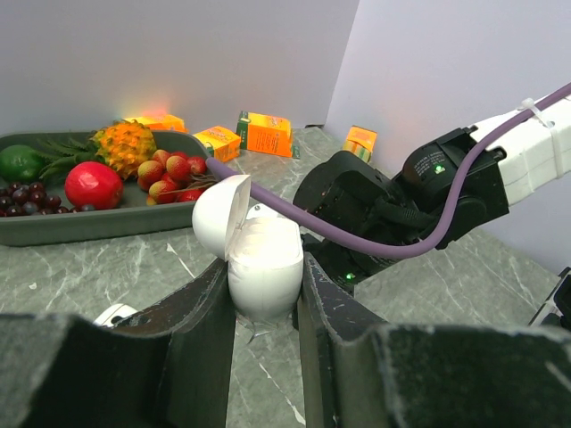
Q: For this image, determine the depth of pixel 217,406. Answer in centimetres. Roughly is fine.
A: 9 cm
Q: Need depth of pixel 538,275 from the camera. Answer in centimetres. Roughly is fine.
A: 66 cm
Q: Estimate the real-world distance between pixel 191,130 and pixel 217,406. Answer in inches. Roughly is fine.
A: 32 in
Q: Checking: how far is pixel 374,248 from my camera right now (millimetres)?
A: 203 mm
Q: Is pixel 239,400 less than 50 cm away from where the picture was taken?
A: yes
